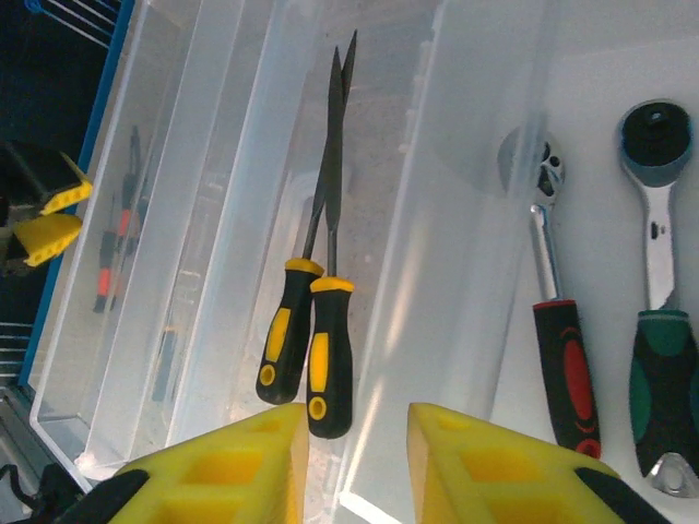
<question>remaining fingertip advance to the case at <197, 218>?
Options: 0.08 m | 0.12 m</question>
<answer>0.12 m</answer>
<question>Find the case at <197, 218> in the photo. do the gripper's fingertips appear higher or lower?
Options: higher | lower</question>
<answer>lower</answer>
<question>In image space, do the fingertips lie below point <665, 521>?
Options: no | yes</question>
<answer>no</answer>
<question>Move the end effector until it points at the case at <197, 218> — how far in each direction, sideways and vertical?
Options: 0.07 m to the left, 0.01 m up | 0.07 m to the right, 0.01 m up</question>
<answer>0.07 m to the left, 0.01 m up</answer>
